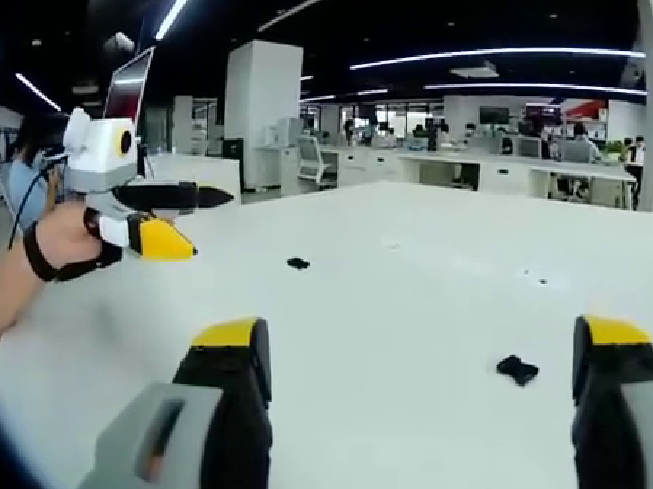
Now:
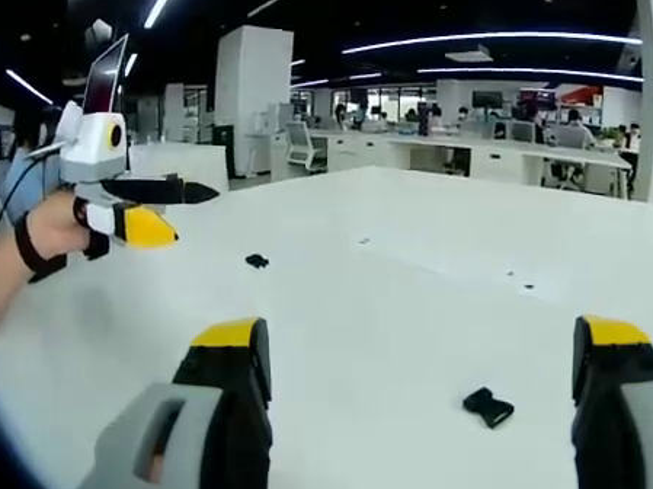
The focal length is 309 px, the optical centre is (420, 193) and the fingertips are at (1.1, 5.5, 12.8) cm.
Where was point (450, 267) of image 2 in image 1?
[471, 267]
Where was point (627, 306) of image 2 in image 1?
[632, 305]
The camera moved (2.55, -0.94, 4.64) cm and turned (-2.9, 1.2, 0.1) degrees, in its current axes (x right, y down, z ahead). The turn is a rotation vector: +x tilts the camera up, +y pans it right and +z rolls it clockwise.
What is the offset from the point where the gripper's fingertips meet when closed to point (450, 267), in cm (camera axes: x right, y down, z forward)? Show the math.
Same point in image 1: (471, 267)
Lens distortion: too large to triangulate
Estimated depth ≈ 36.2 cm
Right of the camera ≈ 3.6 cm
Down from the camera ≈ 8.9 cm
Offset = (right, down, depth) - fingertips = (3.6, 8.9, 36.2) - (1.1, 5.5, 12.8) = (2.5, 3.4, 23.4) cm
Between the fingers? no
